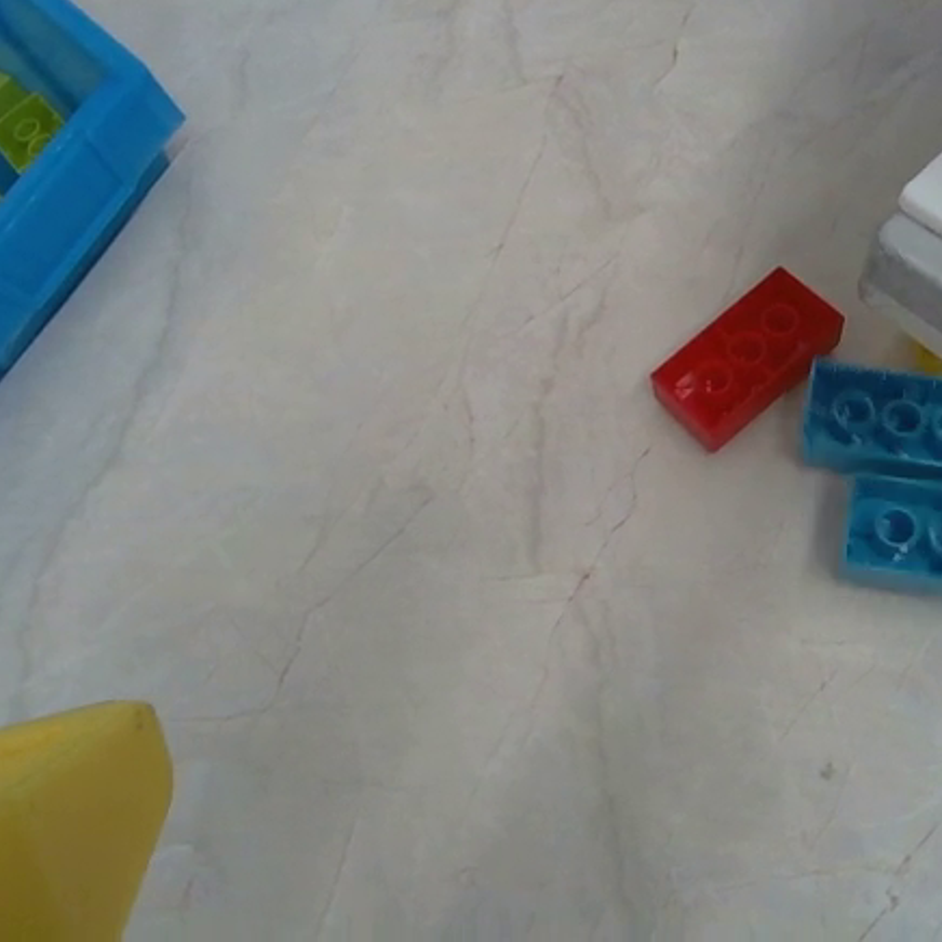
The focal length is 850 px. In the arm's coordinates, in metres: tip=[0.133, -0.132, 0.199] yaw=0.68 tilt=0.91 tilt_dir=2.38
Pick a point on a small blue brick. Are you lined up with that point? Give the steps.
Small blue brick: at (871, 422)
Spot straight below the gripper: (691, 801)
Error right in the image ≈ 0.068 m
Error up in the image ≈ 0.114 m
Image right, in the arm's axes = (cos(yaw), sin(yaw)) = (cos(0.68), sin(0.68)) = (0.778, 0.629)
Image up, in the arm's axes = (-sin(yaw), cos(yaw)) = (-0.629, 0.778)
Move = error right · image right + error up · image up = 0.068 · (0.778, 0.629) + 0.114 · (-0.629, 0.778) = (-0.019, 0.131) m
Target = tip + move = (0.133, -0.132) + (-0.019, 0.131) = (0.114, -0.001) m
Length of the move = √((-0.019)² + 0.131²) = 0.132 m
Lined up (within 0.02 m)? 0.132 ≥ 0.02, so no
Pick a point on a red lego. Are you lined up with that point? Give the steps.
Red lego: at (729, 374)
Spot straight below the gripper: (691, 801)
Error right in the image ≈ 0.022 m
Error up in the image ≈ 0.135 m
Image right, in the arm's axes = (cos(yaw), sin(yaw)) = (cos(0.68), sin(0.68)) = (0.778, 0.629)
Image up, in the arm's axes = (-sin(yaw), cos(yaw)) = (-0.629, 0.778)
Move = error right · image right + error up · image up = 0.022 · (0.778, 0.629) + 0.135 · (-0.629, 0.778) = (-0.068, 0.119) m
Target = tip + move = (0.133, -0.132) + (-0.068, 0.119) = (0.065, -0.013) m
Length of the move = √((-0.068)² + 0.119²) = 0.137 m
Lined up (within 0.02 m)? 0.137 ≥ 0.02, so no
